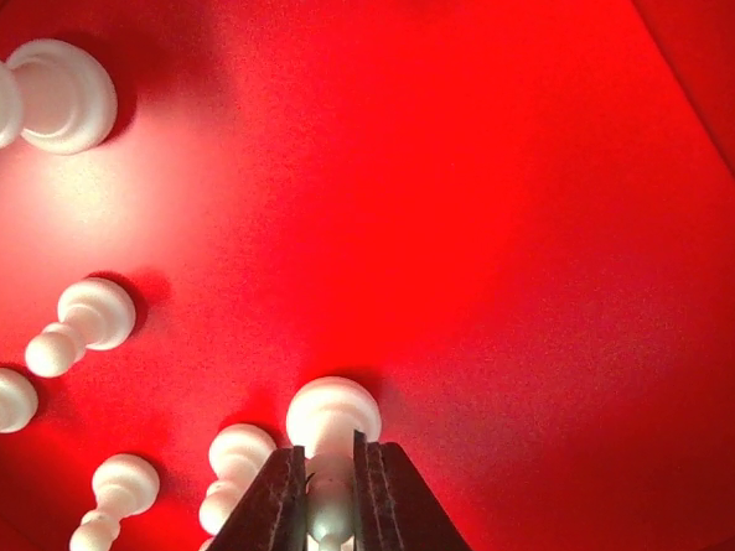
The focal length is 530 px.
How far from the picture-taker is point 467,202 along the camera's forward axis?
101 mm

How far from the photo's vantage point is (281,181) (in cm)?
10.0

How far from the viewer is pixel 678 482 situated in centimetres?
12.1

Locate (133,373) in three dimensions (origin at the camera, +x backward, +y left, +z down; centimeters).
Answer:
(-11.6, 5.3, 2.2)

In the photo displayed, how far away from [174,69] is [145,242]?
0.03 meters

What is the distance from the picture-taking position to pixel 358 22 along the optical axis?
0.295 feet

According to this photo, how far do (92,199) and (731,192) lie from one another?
11.9cm

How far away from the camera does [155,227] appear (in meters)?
0.10

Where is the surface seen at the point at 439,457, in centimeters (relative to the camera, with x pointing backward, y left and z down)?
(-12.1, -1.6, 4.1)

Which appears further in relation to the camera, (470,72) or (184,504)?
(184,504)

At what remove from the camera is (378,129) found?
0.10 m

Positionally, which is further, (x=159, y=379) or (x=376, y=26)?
(x=159, y=379)

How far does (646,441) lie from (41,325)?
13.5 centimetres

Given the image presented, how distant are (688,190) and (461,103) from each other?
1.72 inches

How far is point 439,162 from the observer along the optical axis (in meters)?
0.10

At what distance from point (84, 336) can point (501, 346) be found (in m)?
0.08

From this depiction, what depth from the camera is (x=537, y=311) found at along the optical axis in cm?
10.8

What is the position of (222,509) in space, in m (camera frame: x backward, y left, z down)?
(-0.101, 0.029, 0.046)

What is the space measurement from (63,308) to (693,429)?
134mm

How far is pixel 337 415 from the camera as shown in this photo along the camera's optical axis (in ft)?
0.34

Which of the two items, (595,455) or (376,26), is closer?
(376,26)
